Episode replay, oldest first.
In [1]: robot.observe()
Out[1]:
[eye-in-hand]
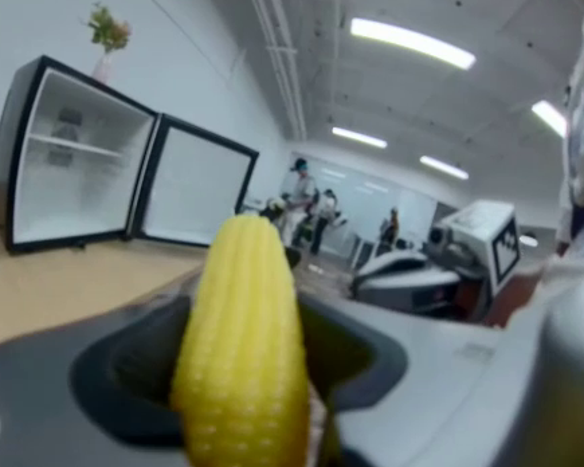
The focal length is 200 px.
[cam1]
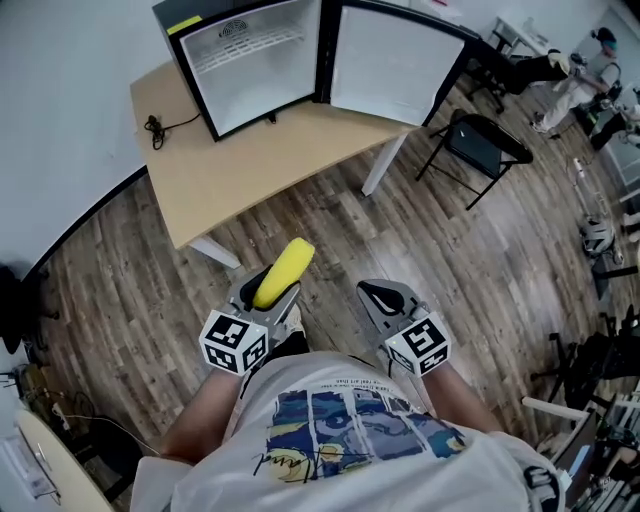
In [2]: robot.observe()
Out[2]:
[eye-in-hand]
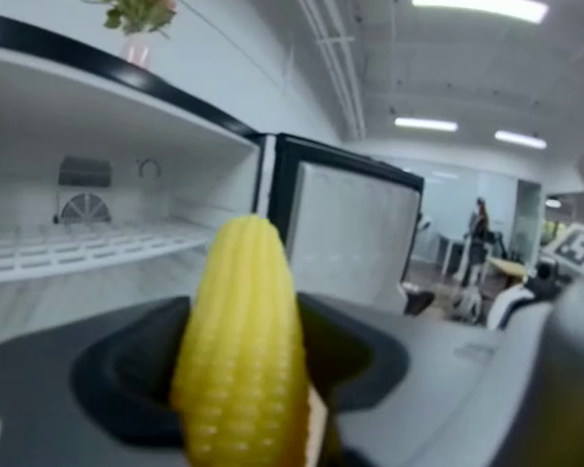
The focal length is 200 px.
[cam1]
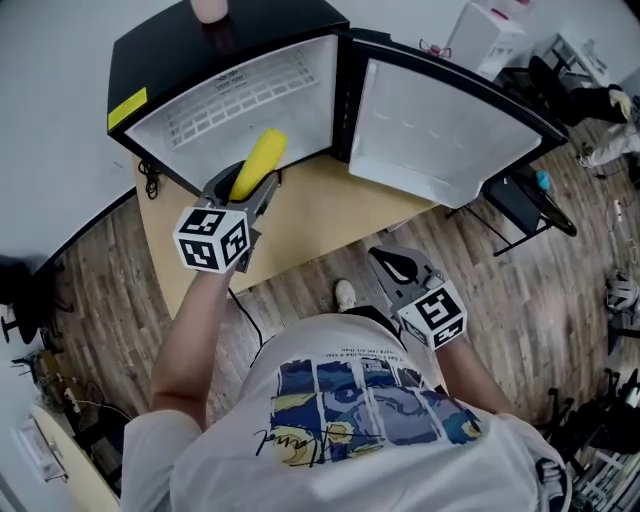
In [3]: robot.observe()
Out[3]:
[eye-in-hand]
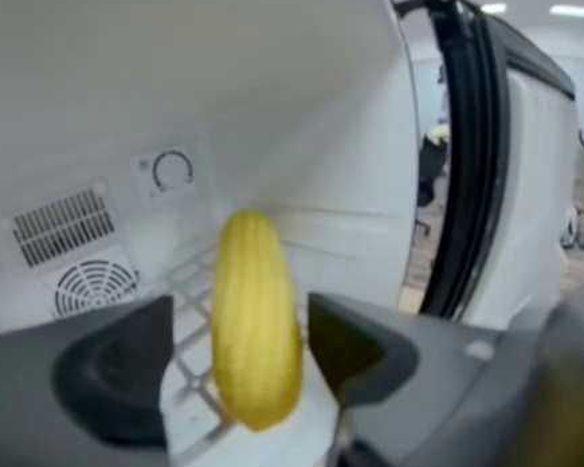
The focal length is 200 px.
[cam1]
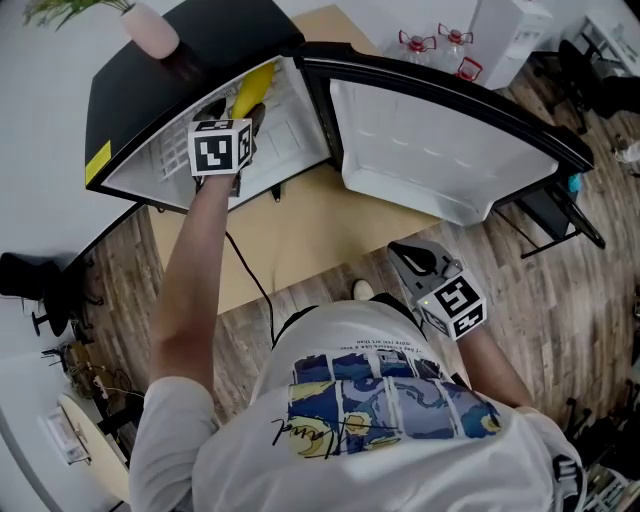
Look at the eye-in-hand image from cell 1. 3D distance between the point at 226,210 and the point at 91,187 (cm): 56
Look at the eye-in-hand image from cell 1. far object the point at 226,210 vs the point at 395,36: point at 395,36
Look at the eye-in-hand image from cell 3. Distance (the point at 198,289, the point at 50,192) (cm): 15
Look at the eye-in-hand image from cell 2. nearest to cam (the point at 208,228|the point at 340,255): point at 208,228
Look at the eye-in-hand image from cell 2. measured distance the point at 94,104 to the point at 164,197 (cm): 29
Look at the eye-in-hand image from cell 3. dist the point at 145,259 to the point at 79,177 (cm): 10
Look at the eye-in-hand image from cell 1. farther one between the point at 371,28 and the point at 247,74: point at 247,74
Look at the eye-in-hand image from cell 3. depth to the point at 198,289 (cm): 17
